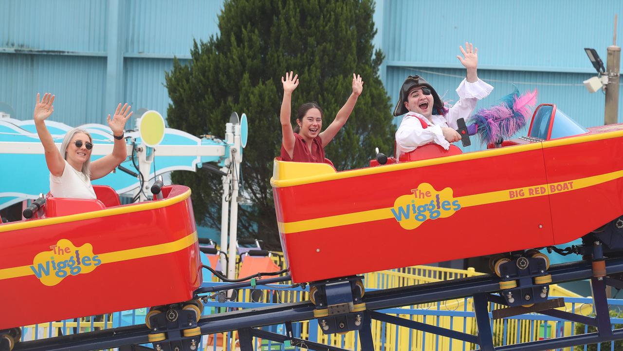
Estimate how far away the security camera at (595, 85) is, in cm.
1696.9
